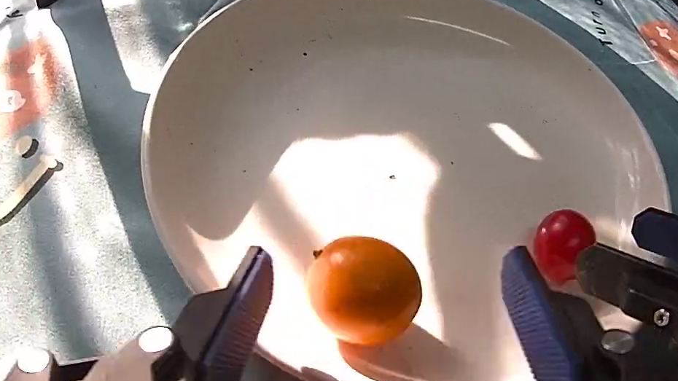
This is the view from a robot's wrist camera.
I'm curious how wide the small orange fruit at 363,288 is. Answer in a sentence.
Edge to edge, the small orange fruit at 363,288 spans 3.3cm.
